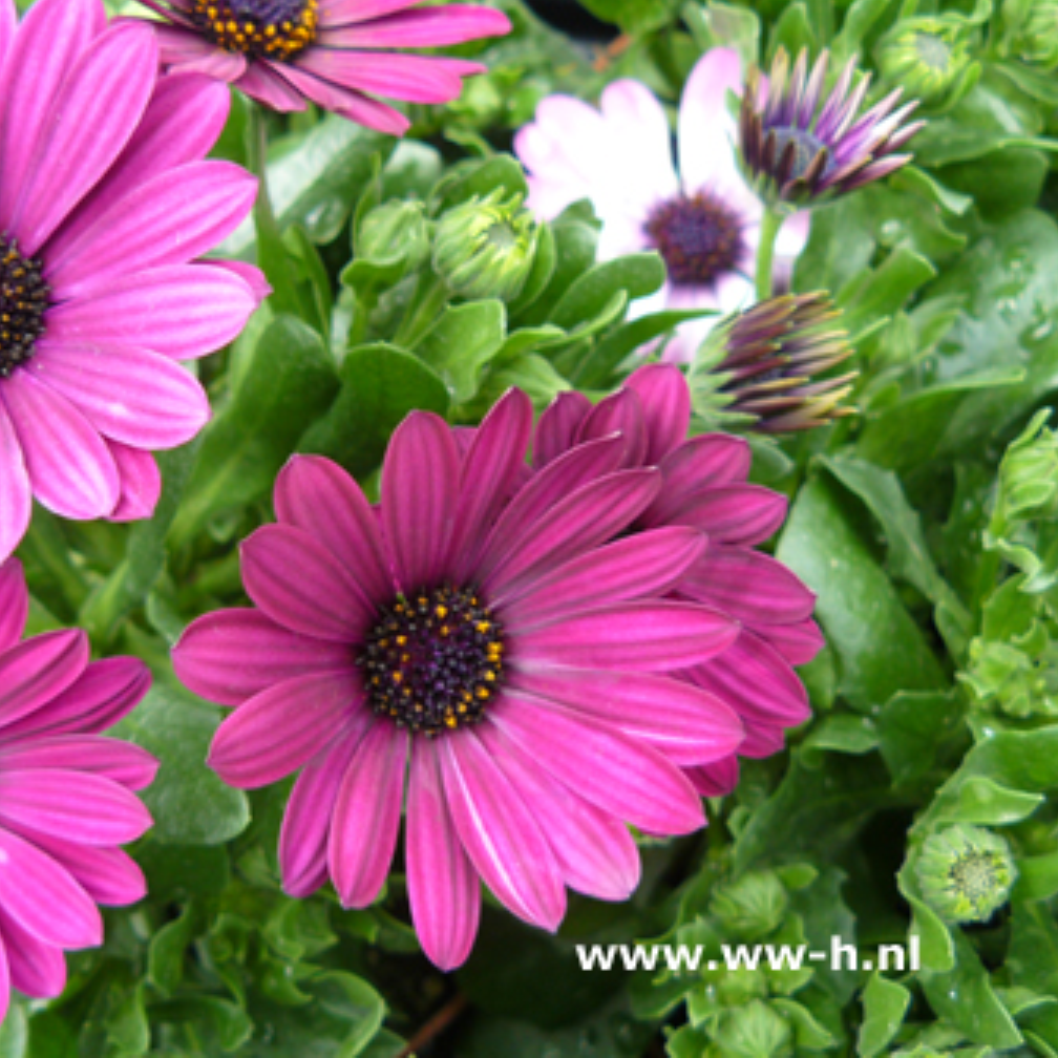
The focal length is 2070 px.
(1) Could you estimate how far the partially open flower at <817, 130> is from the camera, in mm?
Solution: about 235mm
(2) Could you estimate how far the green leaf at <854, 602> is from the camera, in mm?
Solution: about 237mm
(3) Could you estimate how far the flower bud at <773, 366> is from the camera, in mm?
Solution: about 223mm
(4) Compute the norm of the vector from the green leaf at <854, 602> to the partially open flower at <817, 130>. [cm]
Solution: about 5.4cm
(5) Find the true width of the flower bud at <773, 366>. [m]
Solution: about 0.014m
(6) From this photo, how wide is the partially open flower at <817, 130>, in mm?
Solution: about 20mm
